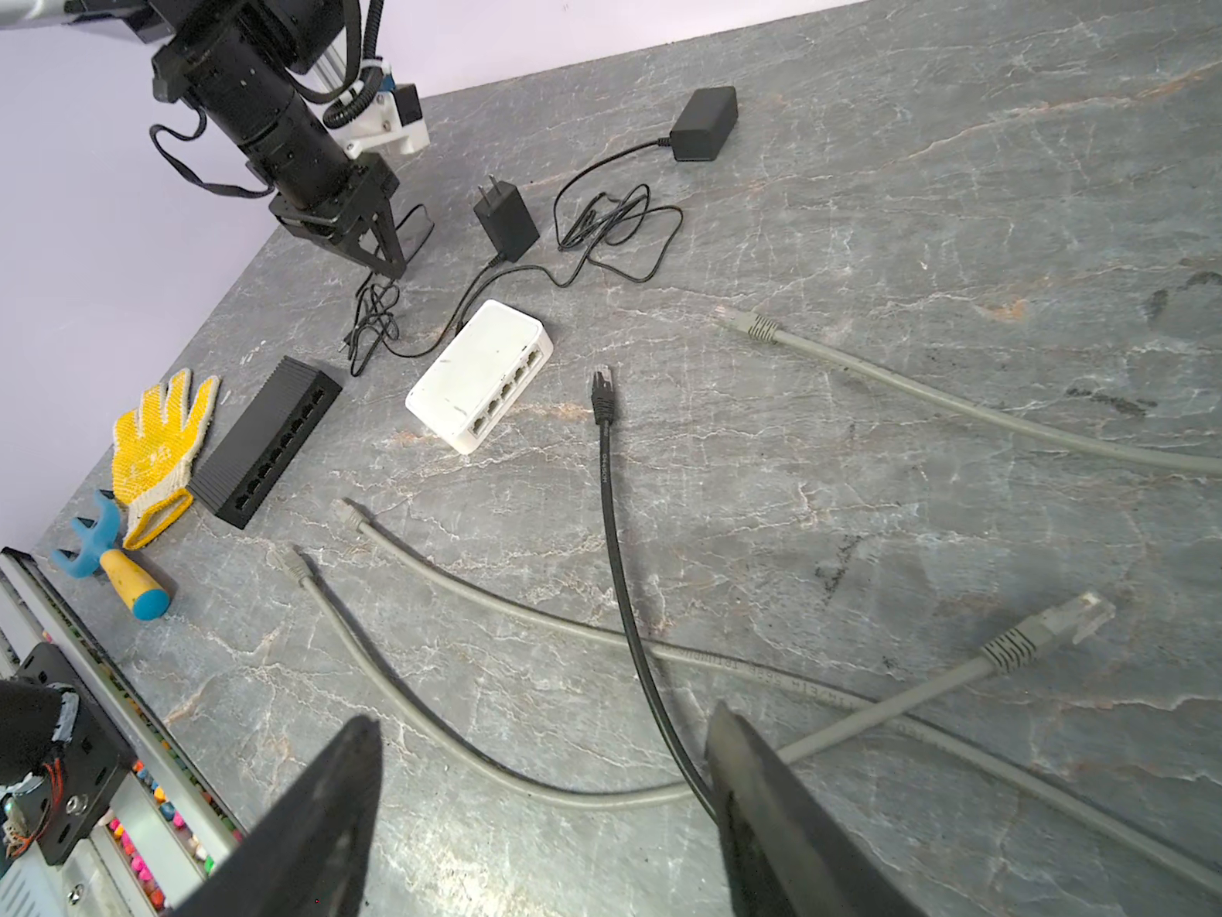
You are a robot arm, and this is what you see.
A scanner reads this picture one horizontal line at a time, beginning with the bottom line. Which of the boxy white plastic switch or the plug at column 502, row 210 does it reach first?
the boxy white plastic switch
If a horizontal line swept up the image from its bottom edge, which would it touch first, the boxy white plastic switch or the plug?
the boxy white plastic switch
